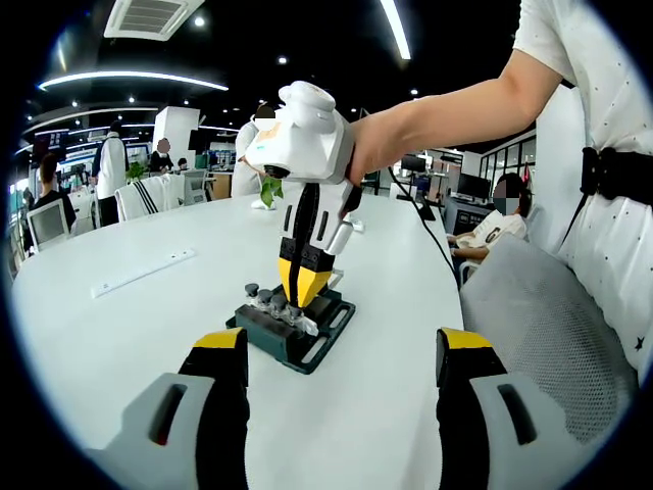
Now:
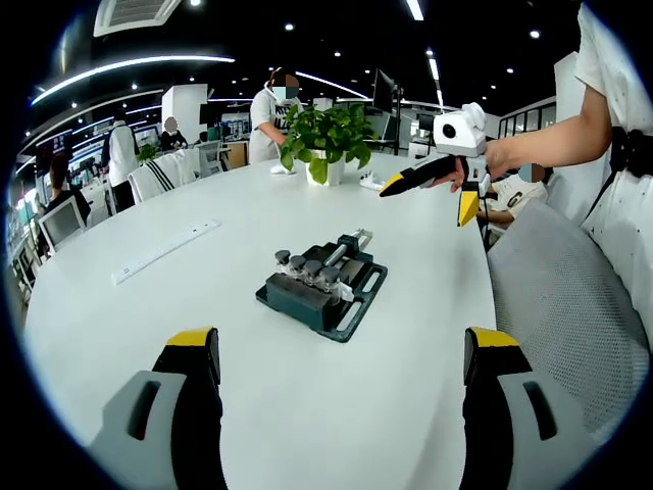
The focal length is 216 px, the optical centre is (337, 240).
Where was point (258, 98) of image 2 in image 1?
[244, 130]
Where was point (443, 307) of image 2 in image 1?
[410, 343]
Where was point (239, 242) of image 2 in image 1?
[214, 273]
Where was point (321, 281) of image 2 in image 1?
[287, 314]
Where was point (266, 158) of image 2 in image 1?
[248, 192]
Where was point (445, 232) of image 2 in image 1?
[419, 270]
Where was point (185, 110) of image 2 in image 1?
[176, 134]
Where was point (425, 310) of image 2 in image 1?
[392, 346]
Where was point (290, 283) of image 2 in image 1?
[257, 315]
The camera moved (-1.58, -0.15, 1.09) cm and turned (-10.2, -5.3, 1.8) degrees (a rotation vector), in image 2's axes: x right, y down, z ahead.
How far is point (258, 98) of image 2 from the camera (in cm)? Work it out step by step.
Same point in image 1: (244, 130)
Lens distortion: too large to triangulate
Depth ≈ 120.7 cm
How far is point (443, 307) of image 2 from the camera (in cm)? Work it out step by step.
Same point in image 1: (410, 343)
Lens distortion: too large to triangulate
Depth ≈ 26.1 cm
